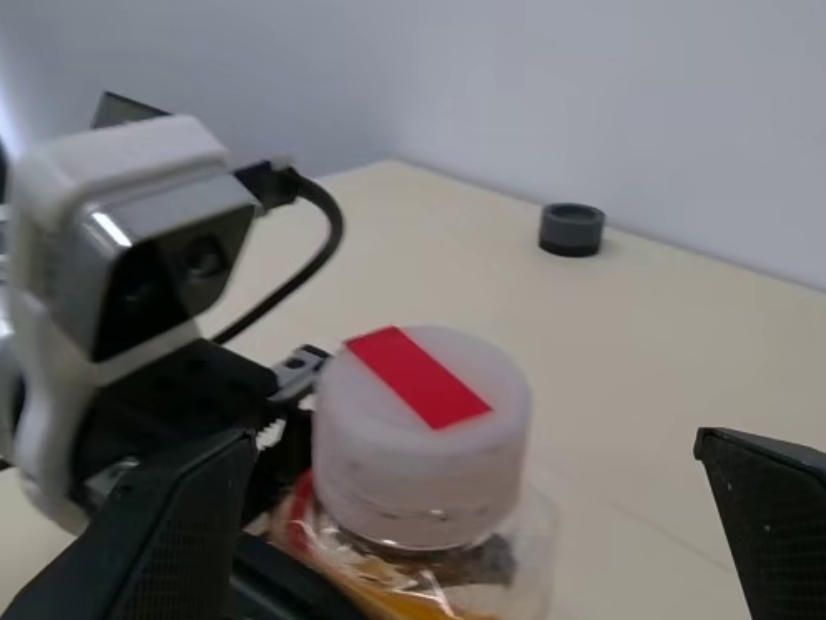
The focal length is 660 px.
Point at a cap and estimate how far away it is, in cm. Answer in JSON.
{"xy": [421, 431], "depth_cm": 10.9}
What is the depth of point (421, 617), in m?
0.120
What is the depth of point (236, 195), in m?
0.145
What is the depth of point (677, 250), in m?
0.645
